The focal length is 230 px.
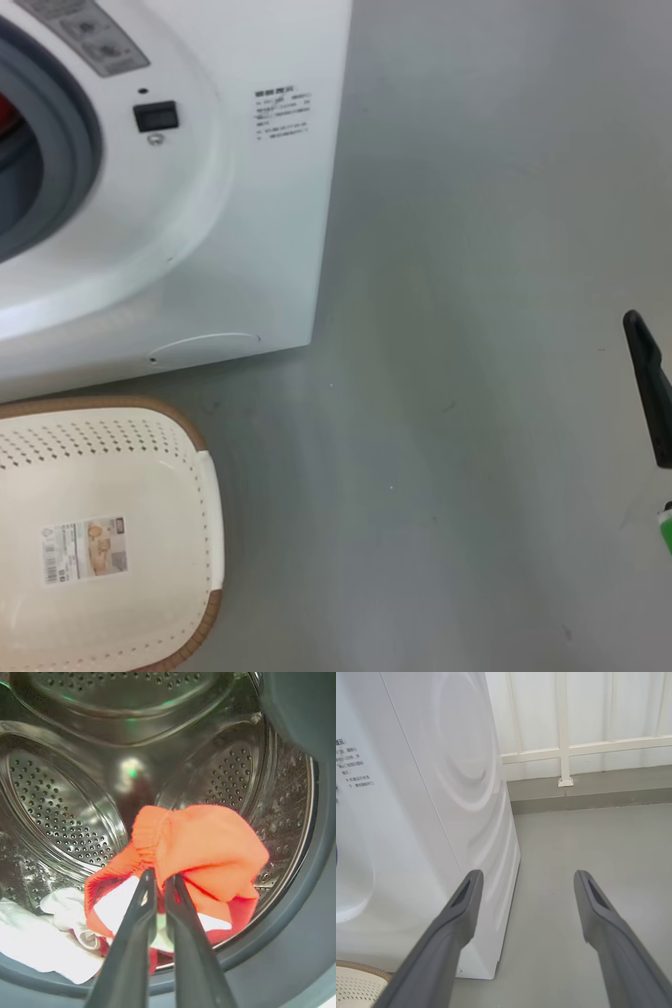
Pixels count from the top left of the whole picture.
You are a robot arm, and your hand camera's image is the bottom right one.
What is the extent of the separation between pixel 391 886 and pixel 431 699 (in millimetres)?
260

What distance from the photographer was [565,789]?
113.1 centimetres

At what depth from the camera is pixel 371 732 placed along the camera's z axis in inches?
8.75

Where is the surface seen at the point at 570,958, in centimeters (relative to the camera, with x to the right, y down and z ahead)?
(15.4, 27.8, 50.6)

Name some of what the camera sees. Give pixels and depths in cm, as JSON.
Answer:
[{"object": "white panelled wall", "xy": [643, 714], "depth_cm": 98.7}]

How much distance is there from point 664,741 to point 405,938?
122.1 centimetres

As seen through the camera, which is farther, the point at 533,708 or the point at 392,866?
the point at 533,708

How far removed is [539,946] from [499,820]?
0.34m

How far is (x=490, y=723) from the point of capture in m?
0.58

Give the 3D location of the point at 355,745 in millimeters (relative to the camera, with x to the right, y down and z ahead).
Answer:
(-136, -87, 224)

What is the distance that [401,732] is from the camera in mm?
258

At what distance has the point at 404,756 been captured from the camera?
0.856 feet

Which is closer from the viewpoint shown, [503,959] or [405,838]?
[405,838]

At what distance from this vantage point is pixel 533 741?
1164 mm

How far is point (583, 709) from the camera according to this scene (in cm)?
104.2

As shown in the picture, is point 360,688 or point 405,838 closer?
point 360,688

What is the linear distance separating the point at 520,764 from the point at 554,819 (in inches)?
15.51

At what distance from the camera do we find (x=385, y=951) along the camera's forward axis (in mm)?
471
